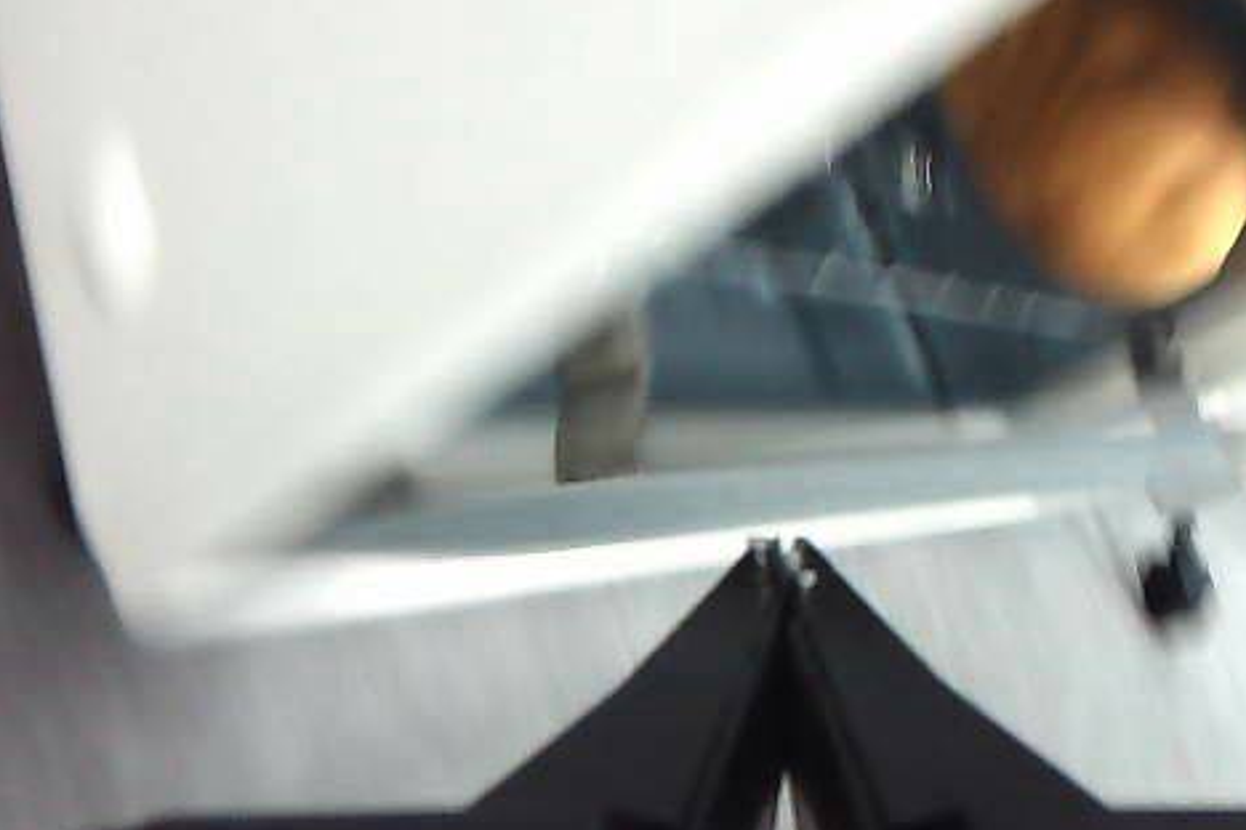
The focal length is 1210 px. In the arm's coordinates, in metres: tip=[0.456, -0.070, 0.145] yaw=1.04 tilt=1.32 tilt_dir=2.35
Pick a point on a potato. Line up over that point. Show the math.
Potato: pixel (1100, 144)
Where the gripper would land: below the image
Offset right in the image ≈ 0.095 m
Offset up in the image ≈ 0.180 m
Image right, in the arm's axes = (cos(yaw), sin(yaw)) = (cos(1.04), sin(1.04)) = (0.506, 0.862)
Image up, in the arm's axes = (-sin(yaw), cos(yaw)) = (-0.862, 0.506)
Move = offset right × image right + offset up × image up = 0.095 × (0.506, 0.862) + 0.180 × (-0.862, 0.506) = (-0.107, 0.173) m
Goal = tip + move = (0.456, -0.070) + (-0.107, 0.173) = (0.349, 0.103) m
Length of the move = √((-0.107)² + 0.173²) = 0.203 m
Lined up already (within 0.02 m)? 0.203 ≥ 0.02, so no
